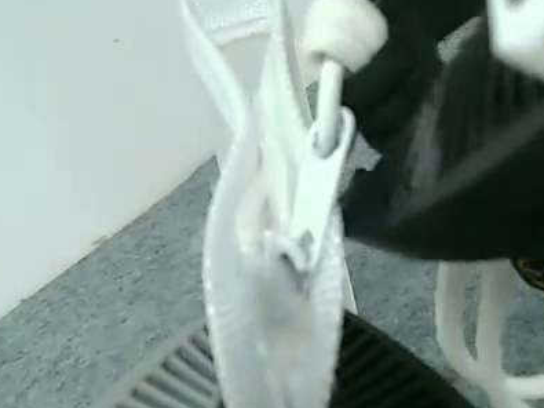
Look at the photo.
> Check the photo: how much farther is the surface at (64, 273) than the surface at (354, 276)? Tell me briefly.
About 15.2 cm.
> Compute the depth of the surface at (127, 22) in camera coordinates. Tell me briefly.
47.1 cm.
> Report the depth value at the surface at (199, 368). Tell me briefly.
Approximately 10.1 cm.
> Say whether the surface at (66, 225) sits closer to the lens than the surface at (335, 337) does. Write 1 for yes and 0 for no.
0
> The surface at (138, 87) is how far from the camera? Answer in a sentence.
That's 49.2 cm.
